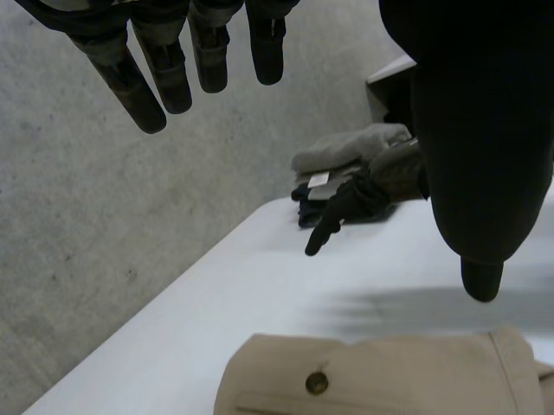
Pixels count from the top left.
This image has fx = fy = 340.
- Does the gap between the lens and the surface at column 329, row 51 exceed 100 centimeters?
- yes
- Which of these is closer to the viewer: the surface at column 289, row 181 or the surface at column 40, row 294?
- the surface at column 40, row 294
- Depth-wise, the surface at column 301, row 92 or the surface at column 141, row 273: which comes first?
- the surface at column 141, row 273
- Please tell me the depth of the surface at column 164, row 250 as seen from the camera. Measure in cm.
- ~77.3 centimeters
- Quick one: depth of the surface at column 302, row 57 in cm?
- ~124.0 centimeters
